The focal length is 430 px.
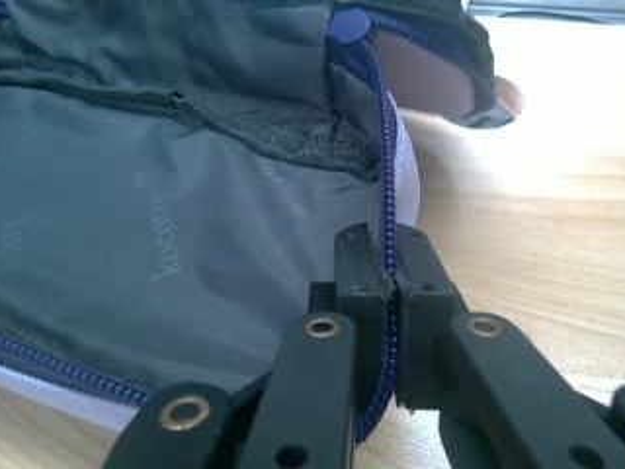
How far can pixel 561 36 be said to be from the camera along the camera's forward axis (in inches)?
9.67

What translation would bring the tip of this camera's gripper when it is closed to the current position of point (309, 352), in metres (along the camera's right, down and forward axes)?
(-0.017, 0.012, -0.047)

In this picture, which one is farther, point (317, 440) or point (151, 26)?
point (151, 26)

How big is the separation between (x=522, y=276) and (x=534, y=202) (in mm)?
39

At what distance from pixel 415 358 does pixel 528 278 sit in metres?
0.105

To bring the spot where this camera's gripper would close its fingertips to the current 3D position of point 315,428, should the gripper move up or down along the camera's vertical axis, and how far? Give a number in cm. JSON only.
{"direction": "down", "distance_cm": 1.7}

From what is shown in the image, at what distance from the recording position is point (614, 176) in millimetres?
181

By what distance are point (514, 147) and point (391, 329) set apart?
15.6 cm

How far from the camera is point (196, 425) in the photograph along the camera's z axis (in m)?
0.054

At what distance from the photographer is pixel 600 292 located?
0.496 feet

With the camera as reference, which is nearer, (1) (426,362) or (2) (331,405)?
(2) (331,405)

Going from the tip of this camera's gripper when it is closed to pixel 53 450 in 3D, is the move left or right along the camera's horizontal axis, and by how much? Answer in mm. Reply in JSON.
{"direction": "left", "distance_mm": 102}

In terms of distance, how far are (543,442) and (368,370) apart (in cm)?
3.5

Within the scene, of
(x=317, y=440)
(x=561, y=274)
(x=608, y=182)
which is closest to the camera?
(x=317, y=440)

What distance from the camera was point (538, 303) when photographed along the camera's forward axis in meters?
0.152

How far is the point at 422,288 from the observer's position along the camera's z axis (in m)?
0.077

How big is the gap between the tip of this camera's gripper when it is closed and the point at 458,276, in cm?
6.7

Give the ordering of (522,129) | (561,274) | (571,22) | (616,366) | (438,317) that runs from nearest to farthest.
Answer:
(438,317) → (616,366) → (561,274) → (522,129) → (571,22)

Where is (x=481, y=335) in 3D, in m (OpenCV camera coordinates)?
(0.027, 0.016, 0.066)

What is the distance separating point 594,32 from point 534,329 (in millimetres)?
205

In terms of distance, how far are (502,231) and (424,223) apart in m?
0.032

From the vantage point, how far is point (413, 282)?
0.078 m

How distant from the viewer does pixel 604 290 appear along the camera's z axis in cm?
15.1

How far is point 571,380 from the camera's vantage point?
135 mm

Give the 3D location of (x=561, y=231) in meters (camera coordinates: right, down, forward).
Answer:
(0.103, -0.001, 0.168)

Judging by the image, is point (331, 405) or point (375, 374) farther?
point (375, 374)

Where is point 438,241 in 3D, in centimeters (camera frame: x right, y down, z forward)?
(5.3, 0.3, 17.4)
